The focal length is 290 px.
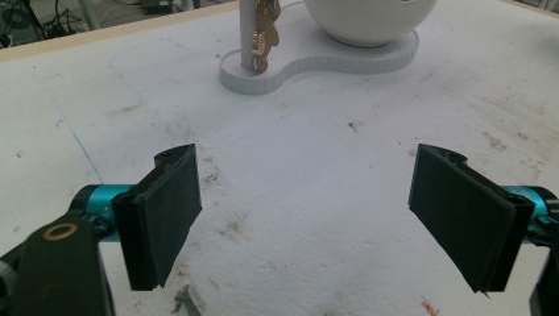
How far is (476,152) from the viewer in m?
0.221

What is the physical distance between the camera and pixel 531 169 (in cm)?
21.2

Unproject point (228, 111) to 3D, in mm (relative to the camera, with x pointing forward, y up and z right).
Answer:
(231, 38, -41)

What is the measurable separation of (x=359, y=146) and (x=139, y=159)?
0.508 feet

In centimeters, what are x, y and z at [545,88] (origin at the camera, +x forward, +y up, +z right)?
(29.8, 7.3, 27.8)

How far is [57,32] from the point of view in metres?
1.422

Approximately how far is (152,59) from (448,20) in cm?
42.0

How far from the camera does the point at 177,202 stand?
0.087 meters

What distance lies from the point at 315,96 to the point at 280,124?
5.2cm

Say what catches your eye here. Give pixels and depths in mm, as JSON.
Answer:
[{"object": "post", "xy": [248, 32], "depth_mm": 228}, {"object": "bowl", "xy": [369, 20], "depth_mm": 259}]

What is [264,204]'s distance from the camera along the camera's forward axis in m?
0.172

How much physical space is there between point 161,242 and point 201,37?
0.960 ft

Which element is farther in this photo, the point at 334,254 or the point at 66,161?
the point at 66,161

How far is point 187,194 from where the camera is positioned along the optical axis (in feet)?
0.313

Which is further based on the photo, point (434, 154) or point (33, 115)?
point (33, 115)

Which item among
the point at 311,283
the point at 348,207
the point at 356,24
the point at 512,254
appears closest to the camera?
the point at 512,254

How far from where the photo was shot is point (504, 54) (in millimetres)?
352

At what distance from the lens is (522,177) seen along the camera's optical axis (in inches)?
8.08
